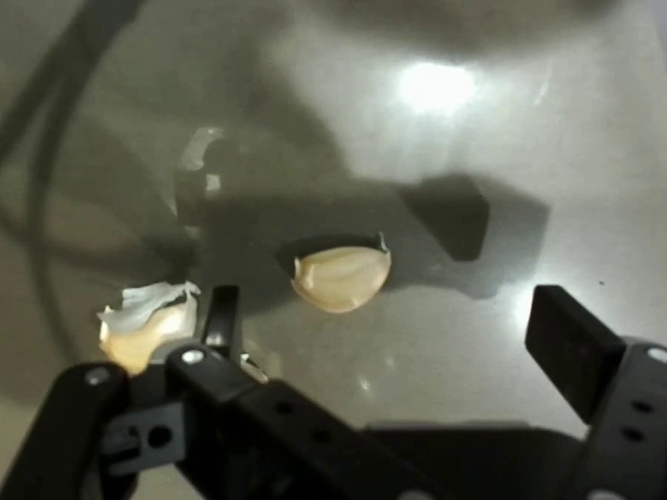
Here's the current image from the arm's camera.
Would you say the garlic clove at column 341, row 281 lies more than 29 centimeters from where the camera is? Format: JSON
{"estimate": false}

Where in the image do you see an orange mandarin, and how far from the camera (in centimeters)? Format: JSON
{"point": null, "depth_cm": null}

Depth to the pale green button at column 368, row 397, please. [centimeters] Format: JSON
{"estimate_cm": null}

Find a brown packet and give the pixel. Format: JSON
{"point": null}

